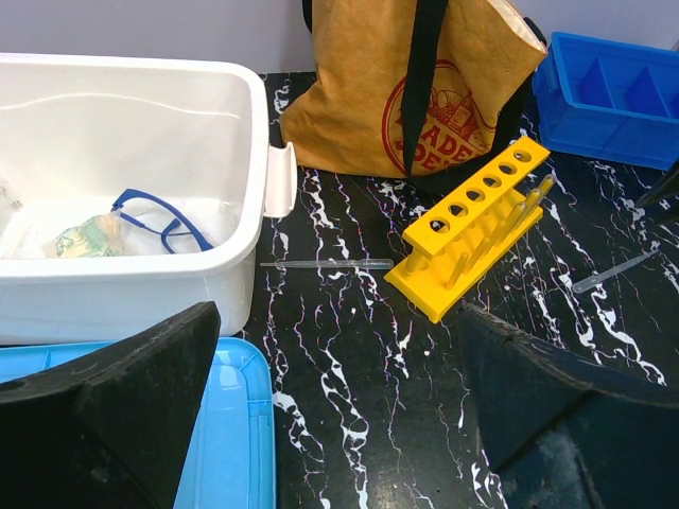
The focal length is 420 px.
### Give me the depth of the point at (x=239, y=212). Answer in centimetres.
50.7

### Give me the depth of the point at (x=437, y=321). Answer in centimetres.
45.9

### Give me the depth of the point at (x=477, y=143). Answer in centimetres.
48.4

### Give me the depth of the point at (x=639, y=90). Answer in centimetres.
68.6

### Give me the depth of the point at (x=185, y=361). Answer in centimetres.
11.8

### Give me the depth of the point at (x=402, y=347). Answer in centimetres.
44.0

